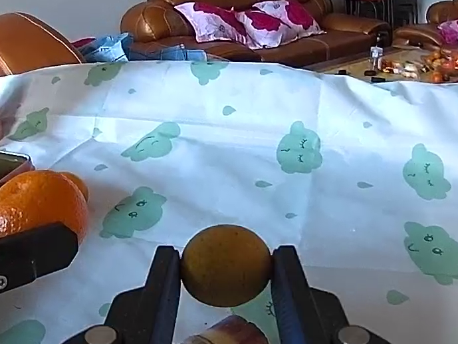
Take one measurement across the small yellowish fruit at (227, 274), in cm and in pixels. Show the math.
Physical size ≈ 2.5 cm
Opposite edges: (227, 224), (227, 307)
Size in pixels = 307 − 224 = 83 px
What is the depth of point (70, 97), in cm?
47.2
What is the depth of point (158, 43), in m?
2.361
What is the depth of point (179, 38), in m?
2.458
